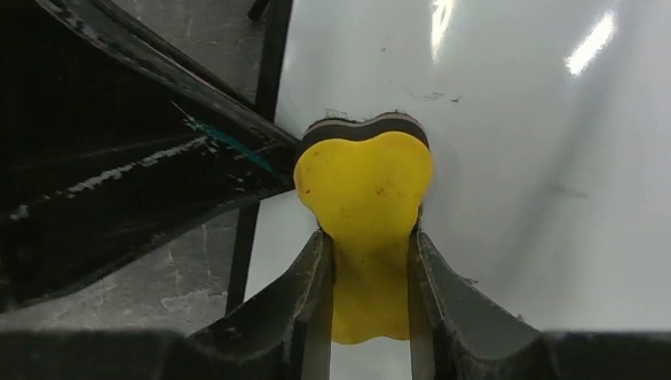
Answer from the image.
Out of point (530, 234) and point (498, 7), the one further from the camera is point (530, 234).
The photo places point (274, 255) at a depth of 16.7 centimetres.
The distance from the camera to point (512, 325) is 7.7 centimetres.
In camera coordinates, point (66, 219) has a depth of 11.0 centimetres.
